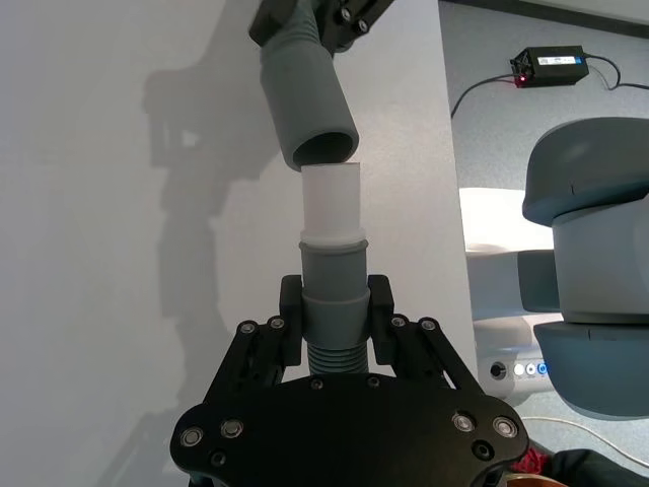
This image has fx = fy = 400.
Prompt: Report the depth value at the black power box. Tell me briefly.
Response: 4.1ft, roughly.

Prompt: Determine the physical width of the black power box. Tell me briefly.
Response: Close to 0.4ft.

Prompt: What does the black power box measure lengthwise? Tell me briefly.
Response: My estimate is 0.8ft.

